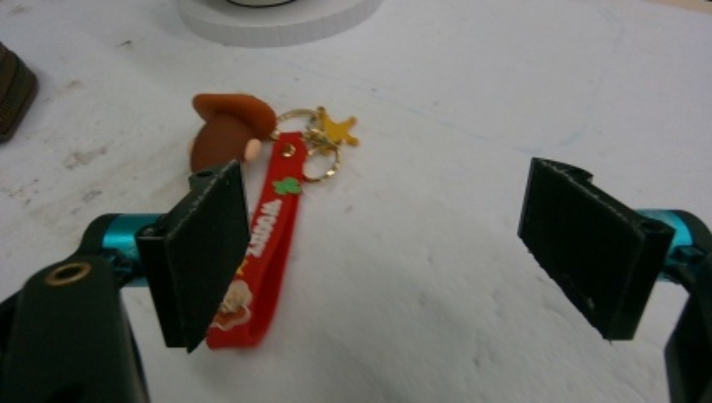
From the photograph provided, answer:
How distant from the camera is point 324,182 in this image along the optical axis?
0.18 m

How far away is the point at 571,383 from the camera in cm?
12.0

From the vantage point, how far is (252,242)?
0.485ft

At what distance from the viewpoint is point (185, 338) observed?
0.07 meters

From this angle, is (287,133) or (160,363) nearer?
(160,363)

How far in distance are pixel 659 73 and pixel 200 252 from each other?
0.895 feet

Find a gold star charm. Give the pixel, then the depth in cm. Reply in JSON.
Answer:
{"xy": [336, 128], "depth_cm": 19.6}

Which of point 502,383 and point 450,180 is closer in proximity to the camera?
point 502,383

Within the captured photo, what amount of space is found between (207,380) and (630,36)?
31.7 cm

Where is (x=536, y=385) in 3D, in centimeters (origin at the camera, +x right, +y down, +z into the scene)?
(6.0, 6.1, 12.0)

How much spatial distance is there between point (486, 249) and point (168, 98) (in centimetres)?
19.9

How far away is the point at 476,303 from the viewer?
13.8cm

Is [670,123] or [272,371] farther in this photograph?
[670,123]

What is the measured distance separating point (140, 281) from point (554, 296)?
138 mm

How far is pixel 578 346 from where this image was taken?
0.417 ft

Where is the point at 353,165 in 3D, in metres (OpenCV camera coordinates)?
(-0.001, -0.018, 0.182)

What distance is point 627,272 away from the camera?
7.4 cm

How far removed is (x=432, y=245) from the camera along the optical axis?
0.503ft

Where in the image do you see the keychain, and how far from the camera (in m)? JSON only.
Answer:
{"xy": [271, 220], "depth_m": 0.155}
